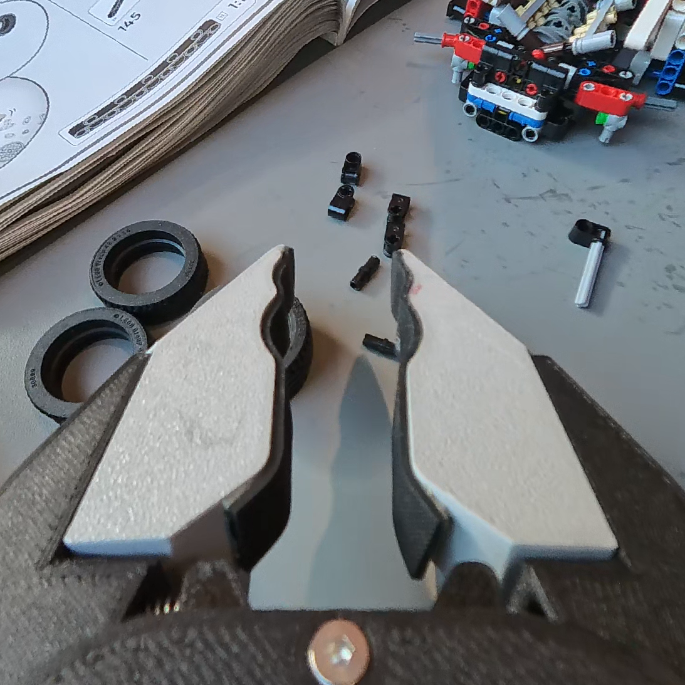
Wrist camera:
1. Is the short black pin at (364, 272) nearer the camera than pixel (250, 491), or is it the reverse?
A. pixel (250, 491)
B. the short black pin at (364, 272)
A
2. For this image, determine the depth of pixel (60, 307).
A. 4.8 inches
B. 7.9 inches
B
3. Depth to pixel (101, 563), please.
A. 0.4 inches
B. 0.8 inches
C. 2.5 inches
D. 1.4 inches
C
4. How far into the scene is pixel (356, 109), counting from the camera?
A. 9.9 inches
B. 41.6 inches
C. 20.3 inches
A
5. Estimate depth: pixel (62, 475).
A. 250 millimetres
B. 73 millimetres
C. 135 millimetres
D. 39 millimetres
B
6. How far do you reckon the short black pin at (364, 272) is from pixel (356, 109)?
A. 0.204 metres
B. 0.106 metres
B
